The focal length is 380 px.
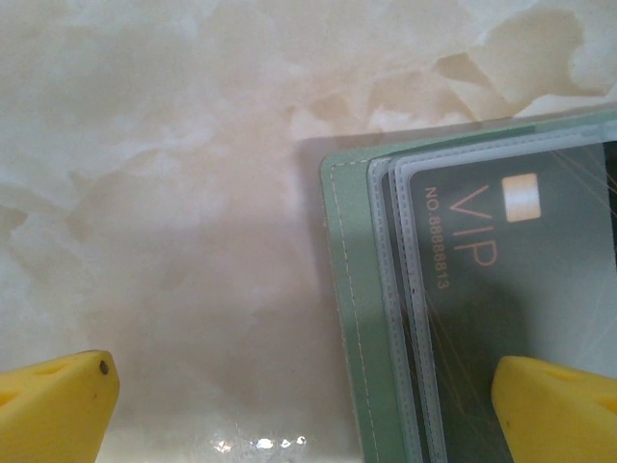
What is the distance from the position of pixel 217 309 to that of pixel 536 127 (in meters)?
0.096

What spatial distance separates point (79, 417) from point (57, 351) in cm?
3.5

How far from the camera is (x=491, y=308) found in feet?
0.305

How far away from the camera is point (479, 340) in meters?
0.094

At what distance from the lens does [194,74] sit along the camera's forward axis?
0.343ft

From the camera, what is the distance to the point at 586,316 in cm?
9.3

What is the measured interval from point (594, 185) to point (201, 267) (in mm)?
102

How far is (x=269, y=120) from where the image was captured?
104 mm

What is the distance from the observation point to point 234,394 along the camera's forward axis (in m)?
0.105

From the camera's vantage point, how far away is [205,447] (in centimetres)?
10.6

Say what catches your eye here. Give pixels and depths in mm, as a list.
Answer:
- black VIP credit card (501, 260): 92 mm

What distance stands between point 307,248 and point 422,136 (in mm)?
44

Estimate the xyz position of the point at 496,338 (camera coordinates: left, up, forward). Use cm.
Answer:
(-4.8, -2.6, 9.3)

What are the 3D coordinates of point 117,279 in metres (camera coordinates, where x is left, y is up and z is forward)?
(0.052, -0.012, 0.106)

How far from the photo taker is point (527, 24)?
0.335ft
